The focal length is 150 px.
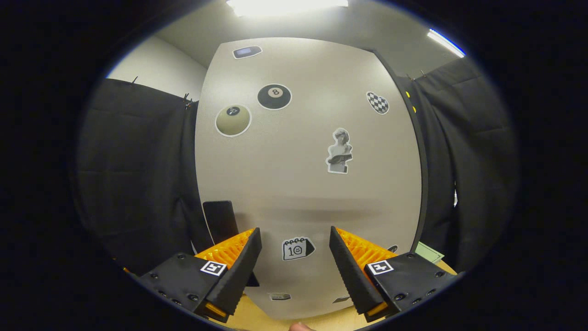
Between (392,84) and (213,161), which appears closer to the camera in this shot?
(213,161)

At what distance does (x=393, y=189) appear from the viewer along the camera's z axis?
179mm

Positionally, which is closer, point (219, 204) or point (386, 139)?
point (219, 204)

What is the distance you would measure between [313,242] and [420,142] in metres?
0.260

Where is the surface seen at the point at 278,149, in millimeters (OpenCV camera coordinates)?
(-18, -25, 159)

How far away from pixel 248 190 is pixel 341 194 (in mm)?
106

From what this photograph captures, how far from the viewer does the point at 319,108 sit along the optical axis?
169 mm

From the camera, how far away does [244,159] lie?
0.500ft

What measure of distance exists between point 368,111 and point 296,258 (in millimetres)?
250

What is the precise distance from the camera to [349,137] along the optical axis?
0.173m

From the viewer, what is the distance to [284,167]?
0.159 metres

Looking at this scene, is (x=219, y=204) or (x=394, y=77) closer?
(x=219, y=204)

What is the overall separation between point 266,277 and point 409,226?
0.252 meters

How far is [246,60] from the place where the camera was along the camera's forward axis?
15.8cm

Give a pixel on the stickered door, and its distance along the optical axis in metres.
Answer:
[298,184], 0.160 metres

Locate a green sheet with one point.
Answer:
(429,252)

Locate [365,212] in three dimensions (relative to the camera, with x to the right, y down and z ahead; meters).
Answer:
(0.093, 0.064, 0.171)

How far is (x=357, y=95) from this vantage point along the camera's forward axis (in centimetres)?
18.0

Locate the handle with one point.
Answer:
[219,220]

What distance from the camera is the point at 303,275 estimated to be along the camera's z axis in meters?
0.156
